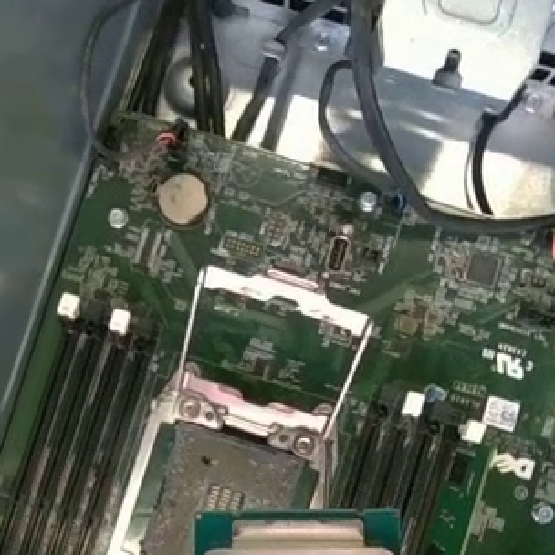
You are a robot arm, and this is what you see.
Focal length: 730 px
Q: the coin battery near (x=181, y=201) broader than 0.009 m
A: yes
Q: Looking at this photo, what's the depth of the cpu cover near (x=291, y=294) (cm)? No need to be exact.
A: 24 cm
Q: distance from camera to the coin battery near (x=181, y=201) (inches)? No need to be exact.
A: 11 in
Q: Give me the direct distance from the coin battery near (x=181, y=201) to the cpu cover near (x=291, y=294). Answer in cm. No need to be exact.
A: 7 cm
